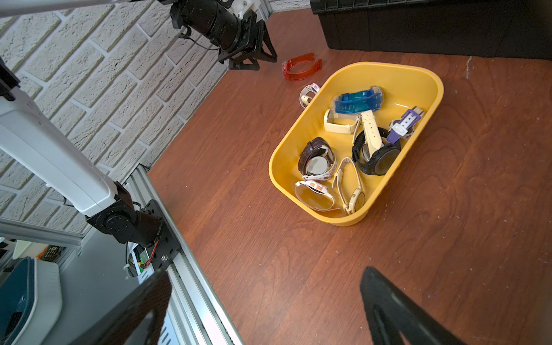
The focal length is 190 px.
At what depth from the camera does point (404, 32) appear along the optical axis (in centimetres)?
33.5

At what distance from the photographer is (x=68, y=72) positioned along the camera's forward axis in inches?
18.97

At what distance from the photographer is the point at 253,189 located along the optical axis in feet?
1.30

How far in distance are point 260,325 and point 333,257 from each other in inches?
5.50

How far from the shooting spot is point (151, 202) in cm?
52.0

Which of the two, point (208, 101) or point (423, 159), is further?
point (208, 101)

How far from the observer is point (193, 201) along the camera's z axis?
1.521 feet

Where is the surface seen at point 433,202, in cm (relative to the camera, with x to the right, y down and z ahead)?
(21.2, 3.8, 24.7)

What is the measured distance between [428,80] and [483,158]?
0.377 feet

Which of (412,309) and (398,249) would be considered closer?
(412,309)

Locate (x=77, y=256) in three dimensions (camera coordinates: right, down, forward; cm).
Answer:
(-57.7, 24.4, 58.6)

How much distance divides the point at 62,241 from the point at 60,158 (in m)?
0.47

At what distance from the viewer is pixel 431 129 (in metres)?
0.28

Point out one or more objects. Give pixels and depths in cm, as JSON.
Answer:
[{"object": "white watch", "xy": [307, 89], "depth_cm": 43.4}, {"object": "storage box", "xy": [388, 66], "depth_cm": 29.6}, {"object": "red watch", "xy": [301, 66], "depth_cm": 49.2}]

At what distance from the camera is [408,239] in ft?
0.80

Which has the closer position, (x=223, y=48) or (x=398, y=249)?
(x=398, y=249)

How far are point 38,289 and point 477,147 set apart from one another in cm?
93.6

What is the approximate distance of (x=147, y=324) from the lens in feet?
0.23
